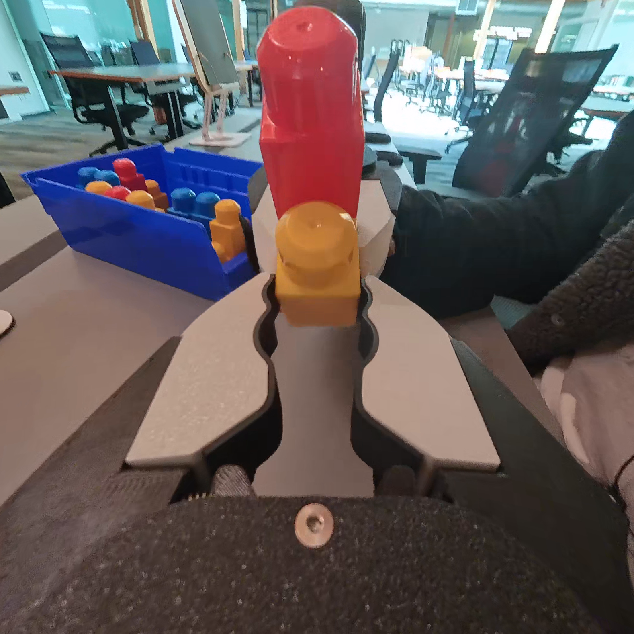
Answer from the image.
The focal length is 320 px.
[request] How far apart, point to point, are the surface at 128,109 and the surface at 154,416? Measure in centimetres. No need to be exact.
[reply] Around 384 cm
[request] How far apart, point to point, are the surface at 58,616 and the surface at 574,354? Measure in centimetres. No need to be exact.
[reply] Around 37 cm
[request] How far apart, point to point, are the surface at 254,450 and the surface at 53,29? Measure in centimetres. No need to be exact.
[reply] Around 708 cm
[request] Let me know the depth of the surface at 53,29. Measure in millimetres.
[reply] Around 4444 mm
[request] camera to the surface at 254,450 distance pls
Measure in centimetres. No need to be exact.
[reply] Around 7 cm
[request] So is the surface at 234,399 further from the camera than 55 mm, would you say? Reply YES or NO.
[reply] YES
